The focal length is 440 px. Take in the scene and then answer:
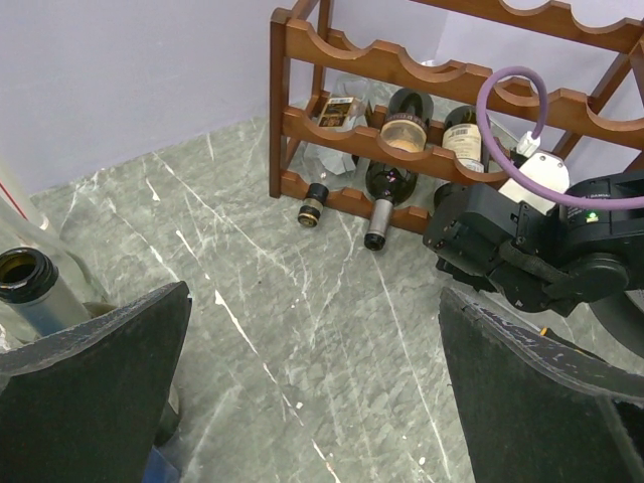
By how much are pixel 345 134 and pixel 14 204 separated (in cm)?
38.1

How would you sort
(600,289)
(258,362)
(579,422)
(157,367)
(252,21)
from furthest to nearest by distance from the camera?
(252,21), (258,362), (600,289), (157,367), (579,422)

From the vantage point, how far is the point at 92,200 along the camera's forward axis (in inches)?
24.16

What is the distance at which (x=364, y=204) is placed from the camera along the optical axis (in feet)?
2.026

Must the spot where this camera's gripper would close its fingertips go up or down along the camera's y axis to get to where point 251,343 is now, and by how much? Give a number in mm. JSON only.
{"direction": "down", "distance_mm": 102}

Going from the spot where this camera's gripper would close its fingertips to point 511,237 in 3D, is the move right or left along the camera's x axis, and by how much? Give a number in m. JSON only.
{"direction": "right", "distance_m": 0.148}

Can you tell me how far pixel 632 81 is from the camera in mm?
643

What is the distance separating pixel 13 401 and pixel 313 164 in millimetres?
638

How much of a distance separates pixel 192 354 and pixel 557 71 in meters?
0.734

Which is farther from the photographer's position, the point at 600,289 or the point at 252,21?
the point at 252,21

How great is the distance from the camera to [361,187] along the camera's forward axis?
2.192ft

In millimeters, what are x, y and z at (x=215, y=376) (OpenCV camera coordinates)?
(-118, 151, 486)

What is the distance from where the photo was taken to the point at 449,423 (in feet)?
1.573

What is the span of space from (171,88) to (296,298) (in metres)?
0.356

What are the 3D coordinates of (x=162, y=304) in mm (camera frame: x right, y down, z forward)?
(-46, 18, 126)

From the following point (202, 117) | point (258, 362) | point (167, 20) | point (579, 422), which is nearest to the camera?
point (579, 422)

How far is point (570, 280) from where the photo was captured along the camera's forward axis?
309 millimetres

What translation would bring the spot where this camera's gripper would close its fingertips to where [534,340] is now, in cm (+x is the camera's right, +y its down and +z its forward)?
(5.1, 0.4, -5.4)

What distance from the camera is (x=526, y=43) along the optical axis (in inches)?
29.90

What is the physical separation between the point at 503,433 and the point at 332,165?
597 mm

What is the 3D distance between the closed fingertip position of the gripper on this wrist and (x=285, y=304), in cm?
40.5

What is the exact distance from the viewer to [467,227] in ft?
1.108

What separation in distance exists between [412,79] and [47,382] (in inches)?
17.60

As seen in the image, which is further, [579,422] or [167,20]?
[167,20]

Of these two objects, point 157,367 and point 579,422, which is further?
point 157,367

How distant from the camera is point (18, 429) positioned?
0.069m

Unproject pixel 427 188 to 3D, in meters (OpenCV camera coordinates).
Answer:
(0.167, -0.084, 0.685)
